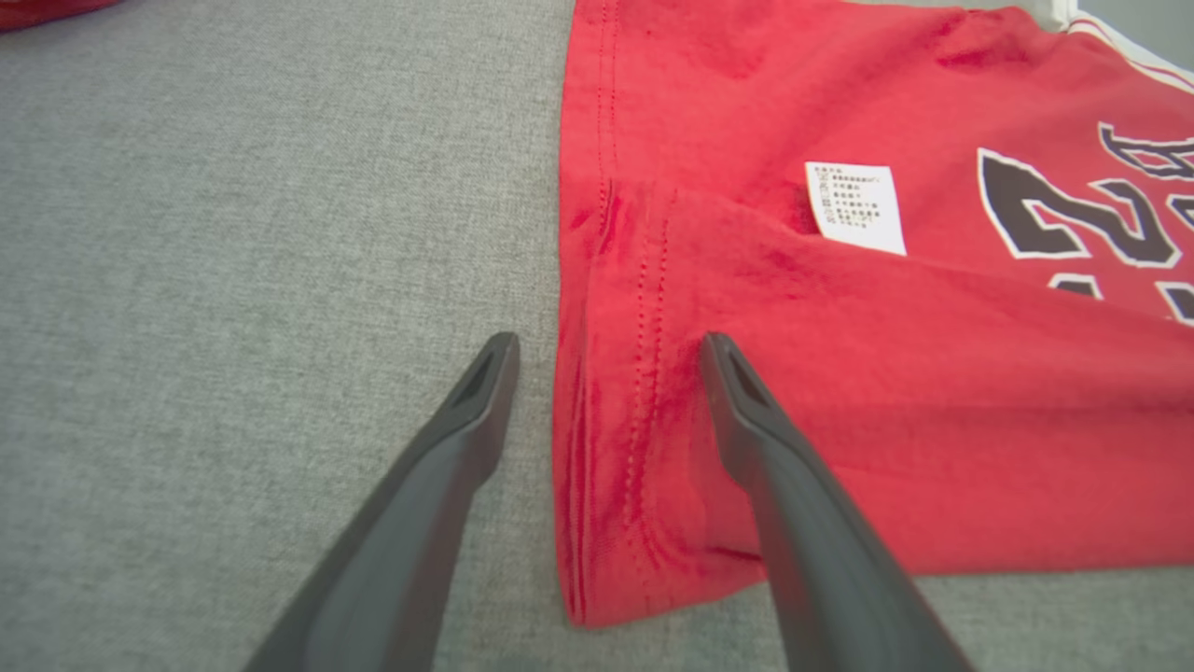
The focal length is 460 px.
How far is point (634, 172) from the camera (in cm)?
13.9
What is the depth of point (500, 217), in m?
0.129
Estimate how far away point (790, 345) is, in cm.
11.3
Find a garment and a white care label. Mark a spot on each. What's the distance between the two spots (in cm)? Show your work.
Garment: pixel (984, 390), depth ≈ 11.1 cm
White care label: pixel (852, 189), depth ≈ 13.4 cm
Difference in the image plane ≈ 6.0 cm
Depth difference = 13.4 - 11.1 = 2.3 cm
Total distance = sqrt(difference in the image plane^2 + depth difference^2) = sqrt(6.0^2 + 2.3^2) = 6.4 cm
